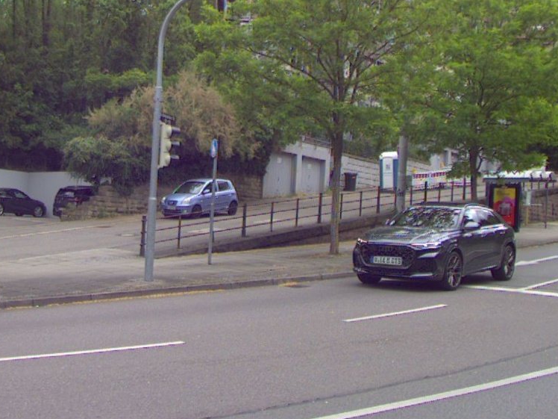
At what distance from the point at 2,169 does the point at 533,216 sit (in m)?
29.2

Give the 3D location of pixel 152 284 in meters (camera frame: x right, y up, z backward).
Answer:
(-2.45, -1.41, -14.06)

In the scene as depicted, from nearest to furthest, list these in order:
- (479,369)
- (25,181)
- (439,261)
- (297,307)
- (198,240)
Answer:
(479,369) < (297,307) < (439,261) < (198,240) < (25,181)

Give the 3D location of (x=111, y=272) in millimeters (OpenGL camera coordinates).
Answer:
(-3499, -1270, -15057)

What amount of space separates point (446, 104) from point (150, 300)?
2083cm

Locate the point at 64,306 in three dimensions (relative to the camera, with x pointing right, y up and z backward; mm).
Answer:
(-3487, -1534, -11624)

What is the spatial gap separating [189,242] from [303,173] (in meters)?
22.5

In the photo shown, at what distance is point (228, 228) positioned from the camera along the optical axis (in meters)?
23.2

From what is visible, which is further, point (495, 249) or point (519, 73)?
point (519, 73)

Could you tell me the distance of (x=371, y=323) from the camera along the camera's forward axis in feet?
34.9

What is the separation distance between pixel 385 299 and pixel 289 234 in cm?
1090

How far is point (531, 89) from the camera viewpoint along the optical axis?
29.5m

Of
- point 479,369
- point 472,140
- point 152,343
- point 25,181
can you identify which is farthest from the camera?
point 25,181

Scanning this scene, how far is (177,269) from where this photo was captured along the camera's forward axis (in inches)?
618

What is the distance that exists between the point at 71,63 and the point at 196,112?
15868mm

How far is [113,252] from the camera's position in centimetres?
1822

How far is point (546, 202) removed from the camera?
47912 mm

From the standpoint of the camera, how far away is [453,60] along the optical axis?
27.0m

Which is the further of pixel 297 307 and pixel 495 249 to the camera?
pixel 495 249

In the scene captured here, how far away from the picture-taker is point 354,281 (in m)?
15.9

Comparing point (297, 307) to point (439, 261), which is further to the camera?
point (439, 261)

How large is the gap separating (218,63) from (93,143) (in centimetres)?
1048

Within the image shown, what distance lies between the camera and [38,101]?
141ft
